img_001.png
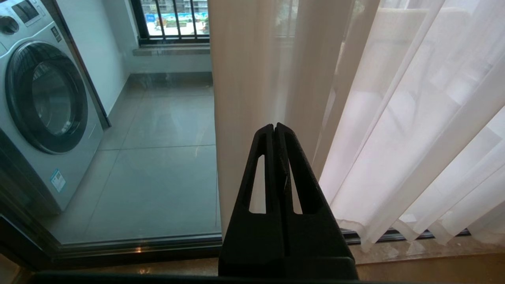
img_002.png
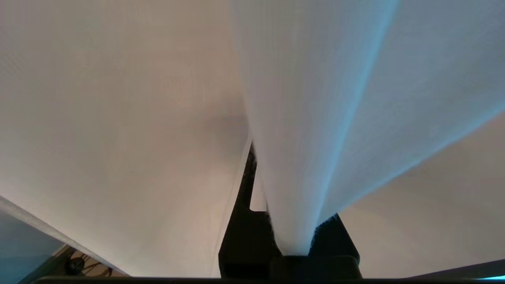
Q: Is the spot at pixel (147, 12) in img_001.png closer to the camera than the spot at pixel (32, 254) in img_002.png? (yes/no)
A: No.
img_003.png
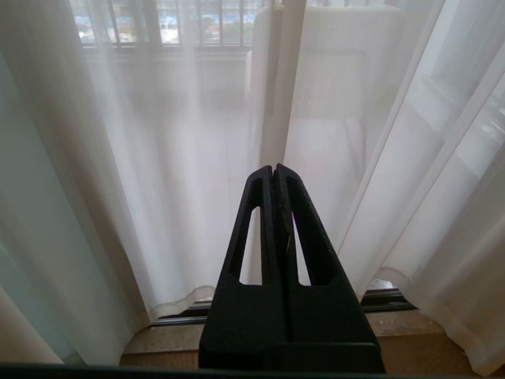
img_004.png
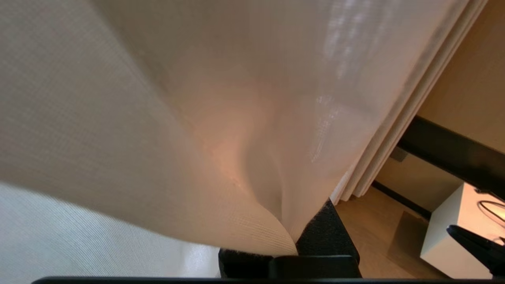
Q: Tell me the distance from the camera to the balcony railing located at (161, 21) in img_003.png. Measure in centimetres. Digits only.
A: 39.9
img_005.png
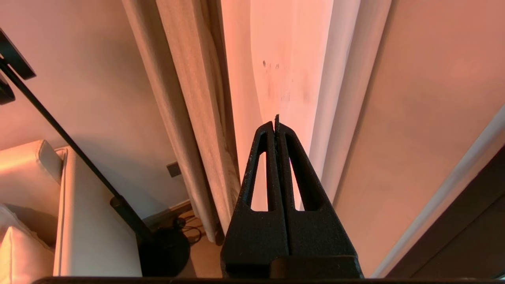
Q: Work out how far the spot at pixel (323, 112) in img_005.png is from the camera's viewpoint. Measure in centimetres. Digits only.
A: 34.8
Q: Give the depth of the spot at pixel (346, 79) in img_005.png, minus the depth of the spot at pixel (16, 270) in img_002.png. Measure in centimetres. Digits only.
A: -46.8
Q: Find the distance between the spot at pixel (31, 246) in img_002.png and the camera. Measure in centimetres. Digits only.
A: 81.6
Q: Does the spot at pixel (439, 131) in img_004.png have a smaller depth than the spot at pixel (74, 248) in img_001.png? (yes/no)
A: No.
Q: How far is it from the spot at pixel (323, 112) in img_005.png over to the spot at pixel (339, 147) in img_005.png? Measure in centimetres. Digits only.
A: 14.6
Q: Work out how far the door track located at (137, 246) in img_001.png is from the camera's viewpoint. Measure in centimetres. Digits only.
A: 81.3
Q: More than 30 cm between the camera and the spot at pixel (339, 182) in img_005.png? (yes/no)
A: Yes.
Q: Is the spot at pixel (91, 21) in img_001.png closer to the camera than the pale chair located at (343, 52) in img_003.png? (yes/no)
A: No.
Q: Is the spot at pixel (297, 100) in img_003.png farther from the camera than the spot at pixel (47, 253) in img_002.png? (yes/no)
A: No.
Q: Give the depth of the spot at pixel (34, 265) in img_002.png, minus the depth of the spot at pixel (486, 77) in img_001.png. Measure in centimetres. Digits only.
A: 46.0
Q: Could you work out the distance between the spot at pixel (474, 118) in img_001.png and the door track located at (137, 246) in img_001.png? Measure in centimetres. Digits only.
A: 92.3
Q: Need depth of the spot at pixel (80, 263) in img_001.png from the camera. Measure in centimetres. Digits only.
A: 78.4
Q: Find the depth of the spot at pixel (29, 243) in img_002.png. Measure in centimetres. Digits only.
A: 80.9
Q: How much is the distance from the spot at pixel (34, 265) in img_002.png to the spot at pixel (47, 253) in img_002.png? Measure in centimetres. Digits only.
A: 6.6
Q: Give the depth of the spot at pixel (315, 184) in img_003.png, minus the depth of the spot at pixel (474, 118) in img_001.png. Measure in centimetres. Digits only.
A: 14.2
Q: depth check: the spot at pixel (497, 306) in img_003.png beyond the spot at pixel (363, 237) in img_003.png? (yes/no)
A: Yes.
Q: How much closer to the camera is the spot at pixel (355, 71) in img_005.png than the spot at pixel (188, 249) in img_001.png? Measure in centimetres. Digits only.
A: 44.4
